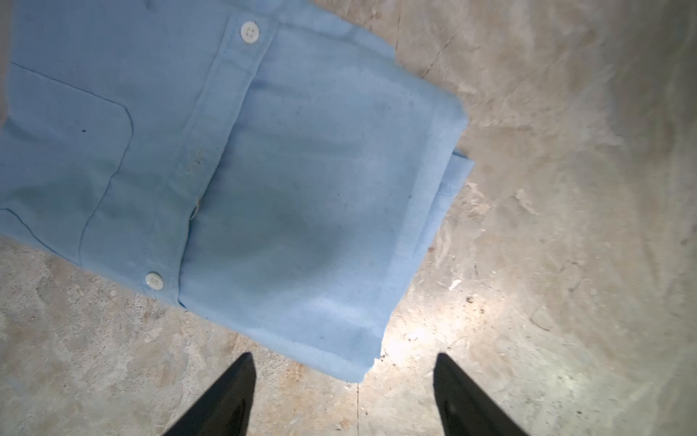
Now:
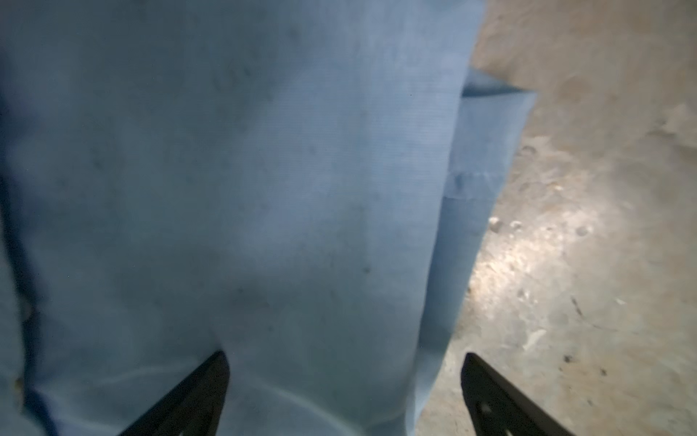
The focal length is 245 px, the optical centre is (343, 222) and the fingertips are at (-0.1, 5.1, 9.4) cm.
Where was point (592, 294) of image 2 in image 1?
[483, 264]
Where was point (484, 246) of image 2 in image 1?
[442, 225]
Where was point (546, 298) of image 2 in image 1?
[463, 262]
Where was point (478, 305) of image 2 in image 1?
[432, 259]
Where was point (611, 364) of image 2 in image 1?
[486, 307]
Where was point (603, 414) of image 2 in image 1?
[479, 338]
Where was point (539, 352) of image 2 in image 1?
[456, 293]
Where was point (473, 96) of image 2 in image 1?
[452, 155]
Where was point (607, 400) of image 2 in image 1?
[482, 329]
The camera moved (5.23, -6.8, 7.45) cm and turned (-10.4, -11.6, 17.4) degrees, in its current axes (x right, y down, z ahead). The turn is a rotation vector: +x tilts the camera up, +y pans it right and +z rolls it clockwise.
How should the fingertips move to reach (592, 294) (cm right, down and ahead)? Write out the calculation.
Match in image 1: (483, 264)
Lens distortion: small
Corrected for the turn = (483, 264) rotated by (10.4, 11.6, -17.4) degrees = (559, 164)
Shift in y = 164 - 294 = -130 px
Pixels from centre = 164 - 222 = -58 px
Depth = (focal length * move down - pixels from centre * move ahead) / shift = (245 * (-6.8) - (-58) * 7.45) / (-130) = (-1666 - (-432.1)) / (-130) = -1233.9 / (-130) = 9.5 cm
Right of the camera: about 9.8 cm
Down from the camera: about 2.6 cm
From the fingertips = (right, down, depth) - fingertips = (9.8, 2.6, 9.5) - (-0.1, 5.1, 9.4) = (9.9, -2.5, 0.1) cm
Between the fingers? no
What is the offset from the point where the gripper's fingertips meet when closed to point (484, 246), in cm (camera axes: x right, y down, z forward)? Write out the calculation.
Match in image 1: (442, 225)
Lens distortion: small
Corrected for the turn = (442, 225) rotated by (10.4, 11.6, -17.4) degrees = (497, 136)
Shift in y = 136 - 246 = -110 px
Pixels from centre = 136 - 222 = -86 px
Depth = (focal length * move down - pixels from centre * move ahead) / shift = (245 * (-6.8) - (-86) * 7.45) / (-110) = (-1666 - (-640.7)) / (-110) = -1025.3 / (-110) = 9.3 cm
Right of the camera = (x - centre x) * depth / focal length = (484 - 343) * 9.3 / 245 = 5.4 cm
Down from the camera = (y - centre y) * depth / focal length = (246 - 222) * 9.3 / 245 = 0.9 cm
From the fingertips = (right, down, depth) - fingertips = (5.4, 0.9, 9.3) - (-0.1, 5.1, 9.4) = (5.5, -4.2, -0.1) cm
Between the fingers? no
